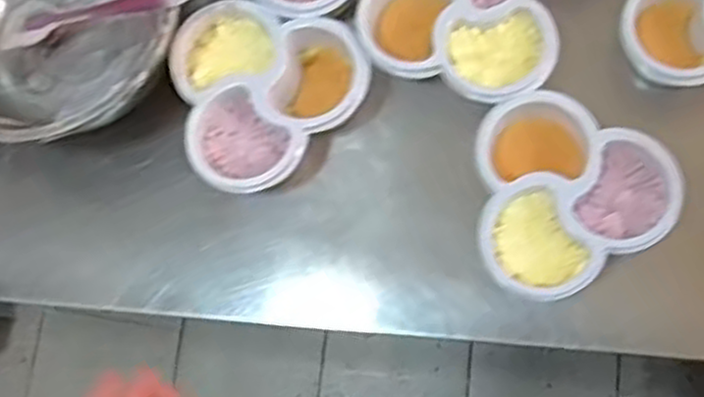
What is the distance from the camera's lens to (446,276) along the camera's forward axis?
56.1 cm

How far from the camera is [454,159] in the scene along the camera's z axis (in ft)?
1.819

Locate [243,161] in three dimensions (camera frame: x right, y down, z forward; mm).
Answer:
(-74, -26, 579)

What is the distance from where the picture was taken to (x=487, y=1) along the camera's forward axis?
57.2cm

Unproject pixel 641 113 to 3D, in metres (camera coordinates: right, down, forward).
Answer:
(0.236, -0.069, 0.603)

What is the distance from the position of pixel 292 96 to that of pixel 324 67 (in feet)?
0.109

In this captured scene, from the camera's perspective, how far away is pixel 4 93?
2.121 feet

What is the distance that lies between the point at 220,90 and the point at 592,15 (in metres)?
0.295

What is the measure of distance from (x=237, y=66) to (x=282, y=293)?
17.0 centimetres

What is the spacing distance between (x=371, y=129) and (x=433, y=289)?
5.12 inches

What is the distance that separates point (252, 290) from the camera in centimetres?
59.2

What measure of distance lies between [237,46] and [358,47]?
92mm

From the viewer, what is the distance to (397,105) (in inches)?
22.99

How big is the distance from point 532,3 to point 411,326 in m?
0.252

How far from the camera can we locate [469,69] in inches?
21.91

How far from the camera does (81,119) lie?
55.3cm

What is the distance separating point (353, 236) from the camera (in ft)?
1.921

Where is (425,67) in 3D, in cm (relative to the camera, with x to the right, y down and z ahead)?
(5.6, -9.4, 56.0)
